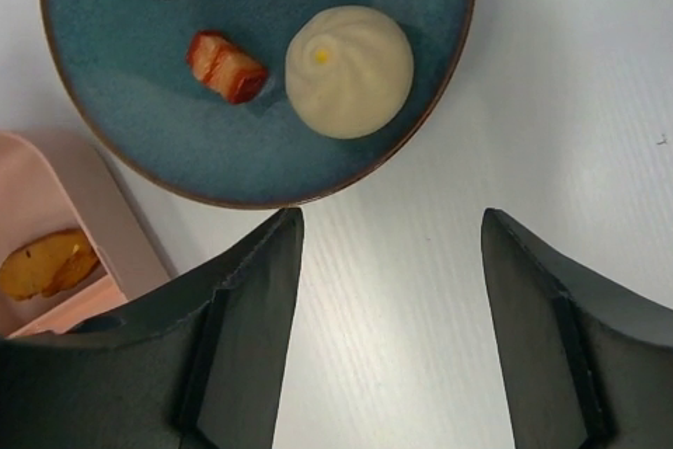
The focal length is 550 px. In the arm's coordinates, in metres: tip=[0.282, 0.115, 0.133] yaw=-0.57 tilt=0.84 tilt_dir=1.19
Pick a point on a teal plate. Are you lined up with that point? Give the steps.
Teal plate: at (111, 110)
Spot straight below the gripper: (447, 177)
Offset right in the image ~ -0.164 m
Offset up in the image ~ 0.035 m
Image right, in the arm's axes = (cos(yaw), sin(yaw)) = (cos(-0.57), sin(-0.57)) = (0.842, -0.540)
Image up, in the arm's axes = (-sin(yaw), cos(yaw)) = (0.540, 0.842)
Move = offset right * image right + offset up * image up = -0.164 * (0.842, -0.540) + 0.035 * (0.540, 0.842) = (-0.119, 0.118) m
Target = tip + move = (0.282, 0.115) + (-0.119, 0.118) = (0.163, 0.233) m
Distance to move = sqrt((-0.119)**2 + 0.118**2) = 0.168 m
Lined up (within 0.02 m)? 0.168 >= 0.02, so no
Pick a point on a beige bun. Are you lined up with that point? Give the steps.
Beige bun: at (349, 70)
Spot straight below the gripper: (447, 177)
Offset right in the image ~ -0.033 m
Offset up in the image ~ 0.048 m
Image right, in the arm's axes = (cos(yaw), sin(yaw)) = (cos(-0.57), sin(-0.57)) = (0.842, -0.540)
Image up, in the arm's axes = (-sin(yaw), cos(yaw)) = (0.540, 0.842)
Move = offset right * image right + offset up * image up = -0.033 * (0.842, -0.540) + 0.048 * (0.540, 0.842) = (-0.002, 0.058) m
Target = tip + move = (0.282, 0.115) + (-0.002, 0.058) = (0.280, 0.173) m
Distance to move = sqrt((-0.002)**2 + 0.058**2) = 0.058 m
Lined up (within 0.02 m)? 0.058 >= 0.02, so no
